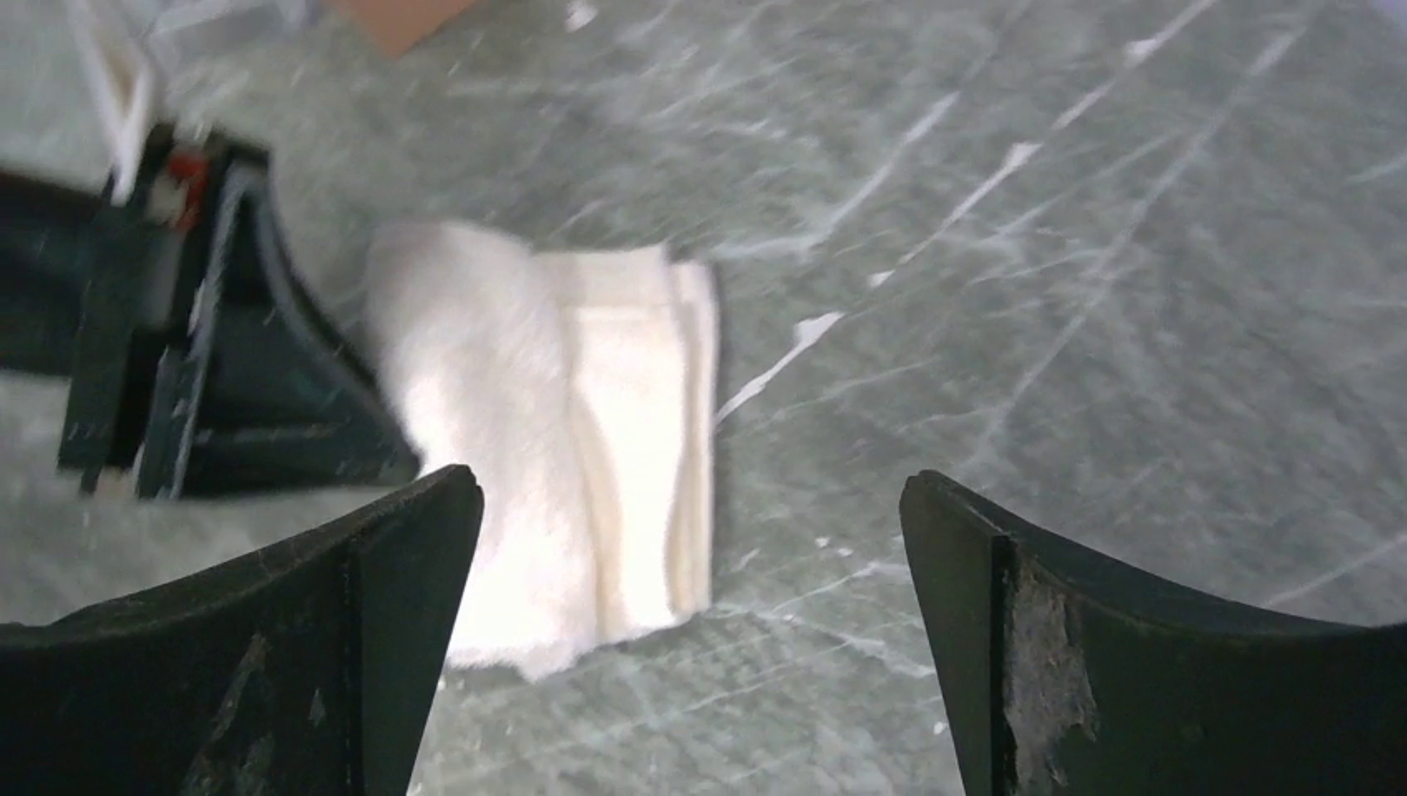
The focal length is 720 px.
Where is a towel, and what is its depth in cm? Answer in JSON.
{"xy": [545, 352], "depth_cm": 28.8}
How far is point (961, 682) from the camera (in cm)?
11.2
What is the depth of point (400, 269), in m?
0.26
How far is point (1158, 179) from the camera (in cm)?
31.6
